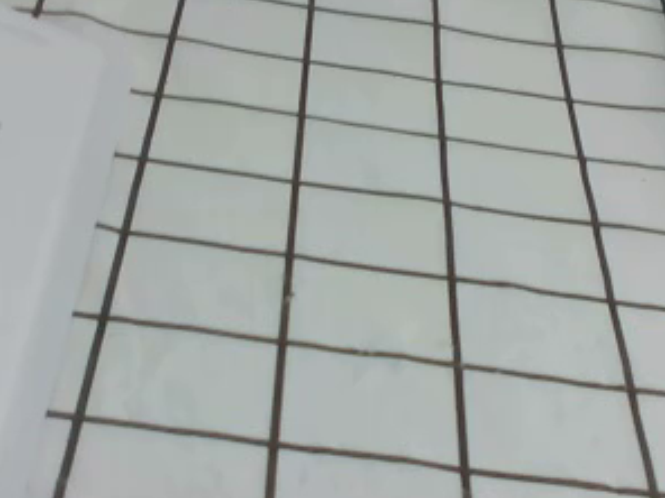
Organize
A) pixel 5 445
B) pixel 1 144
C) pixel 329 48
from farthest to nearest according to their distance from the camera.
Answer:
pixel 329 48 → pixel 1 144 → pixel 5 445

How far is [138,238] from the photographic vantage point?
1.268 feet

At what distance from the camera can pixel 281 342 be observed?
14.37 inches

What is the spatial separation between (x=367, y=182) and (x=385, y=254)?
3.7cm

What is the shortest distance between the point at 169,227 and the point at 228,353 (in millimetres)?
55

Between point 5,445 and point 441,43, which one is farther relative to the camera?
point 441,43

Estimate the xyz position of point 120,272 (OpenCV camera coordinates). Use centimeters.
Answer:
(-5.8, 0.6, 37.3)

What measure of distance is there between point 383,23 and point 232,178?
128mm

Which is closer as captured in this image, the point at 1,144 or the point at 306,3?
the point at 1,144

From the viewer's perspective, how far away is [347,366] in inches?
14.25

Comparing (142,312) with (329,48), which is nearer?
(142,312)

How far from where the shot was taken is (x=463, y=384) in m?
0.365

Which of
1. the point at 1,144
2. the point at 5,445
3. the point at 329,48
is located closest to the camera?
the point at 5,445

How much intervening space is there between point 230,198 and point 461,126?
0.326 ft

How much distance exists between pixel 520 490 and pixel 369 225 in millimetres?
110

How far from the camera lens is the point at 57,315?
352 millimetres

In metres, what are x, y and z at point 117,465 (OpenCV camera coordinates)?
(-0.051, 0.051, 0.317)

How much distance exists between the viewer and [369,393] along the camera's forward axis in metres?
0.355

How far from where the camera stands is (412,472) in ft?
1.100

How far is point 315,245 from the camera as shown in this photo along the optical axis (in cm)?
40.3

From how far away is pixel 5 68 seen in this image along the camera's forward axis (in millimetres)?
428

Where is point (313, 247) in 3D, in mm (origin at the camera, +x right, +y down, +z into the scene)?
(-6, 0, 401)

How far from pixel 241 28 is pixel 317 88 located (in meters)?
0.044
